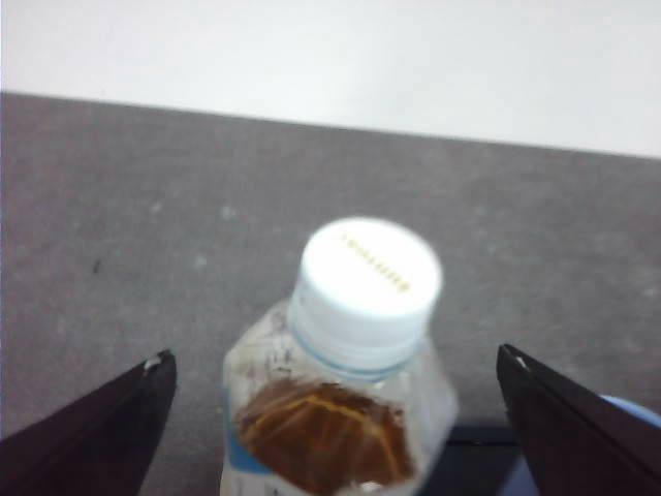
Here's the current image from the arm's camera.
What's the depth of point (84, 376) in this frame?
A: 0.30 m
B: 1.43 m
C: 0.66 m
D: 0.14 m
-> A
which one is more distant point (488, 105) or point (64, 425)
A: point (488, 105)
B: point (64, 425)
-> A
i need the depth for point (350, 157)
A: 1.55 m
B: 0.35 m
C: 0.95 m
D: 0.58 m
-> D
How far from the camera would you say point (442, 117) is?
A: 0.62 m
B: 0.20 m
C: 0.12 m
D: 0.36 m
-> A
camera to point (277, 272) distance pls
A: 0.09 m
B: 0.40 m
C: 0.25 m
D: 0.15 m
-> B
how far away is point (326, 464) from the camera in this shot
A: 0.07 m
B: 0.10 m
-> B
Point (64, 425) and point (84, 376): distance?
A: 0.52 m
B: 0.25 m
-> B
